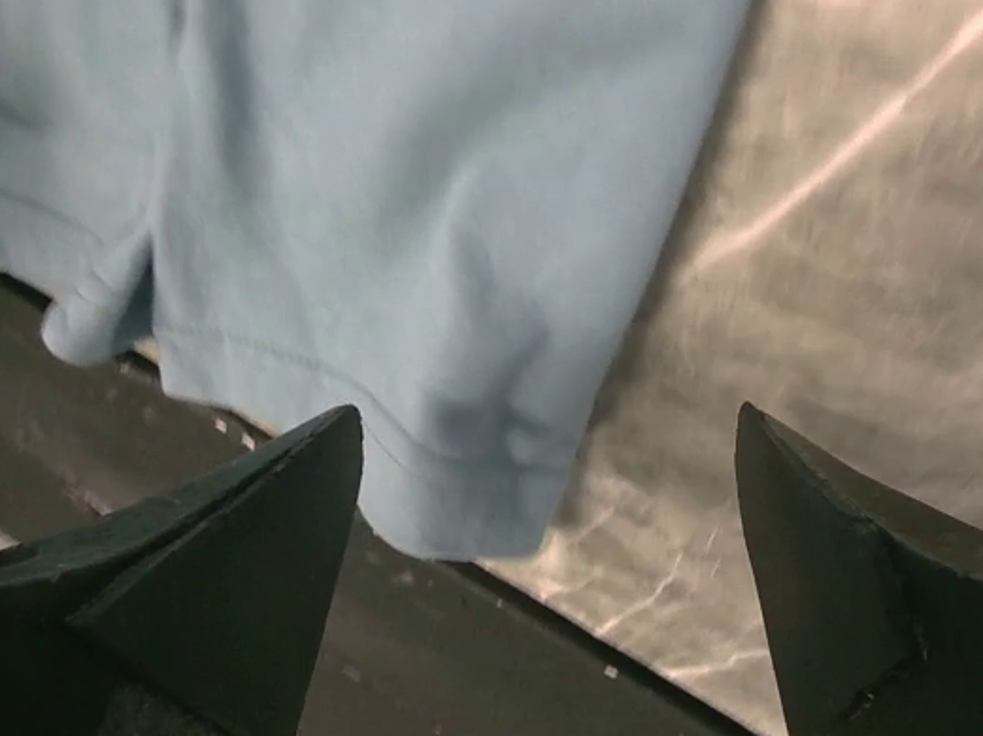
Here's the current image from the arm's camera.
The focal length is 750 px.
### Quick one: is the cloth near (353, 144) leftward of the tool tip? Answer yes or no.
yes

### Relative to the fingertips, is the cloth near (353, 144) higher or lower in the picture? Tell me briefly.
In the picture, the cloth near (353, 144) appears higher than the fingertips.

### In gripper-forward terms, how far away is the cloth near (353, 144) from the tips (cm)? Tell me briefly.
The approach-axis offset between the TCP and the cloth near (353, 144) is 6.5 centimeters.

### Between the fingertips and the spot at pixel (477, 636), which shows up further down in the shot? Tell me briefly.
The spot at pixel (477, 636) is further down in the shot.

